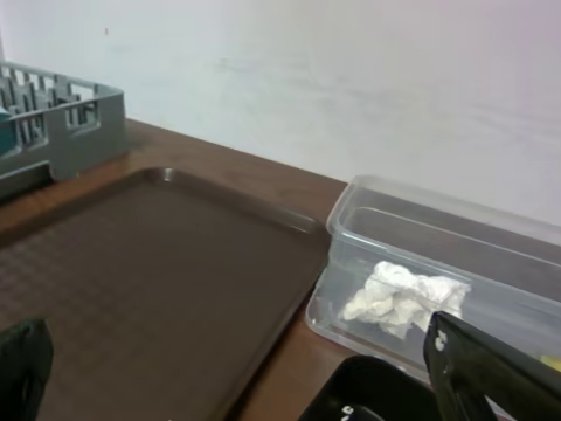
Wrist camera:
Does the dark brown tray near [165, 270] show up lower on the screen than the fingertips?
No.

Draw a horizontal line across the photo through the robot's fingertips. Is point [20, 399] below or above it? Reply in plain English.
In the photo, point [20, 399] is below the robot's fingertips.

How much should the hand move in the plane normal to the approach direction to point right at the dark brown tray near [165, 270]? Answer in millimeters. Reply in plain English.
It's 66 millimetres left and 142 millimetres down.

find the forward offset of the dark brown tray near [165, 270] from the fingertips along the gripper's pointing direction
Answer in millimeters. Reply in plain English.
About 247 millimetres along the axis.

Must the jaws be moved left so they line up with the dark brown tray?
yes

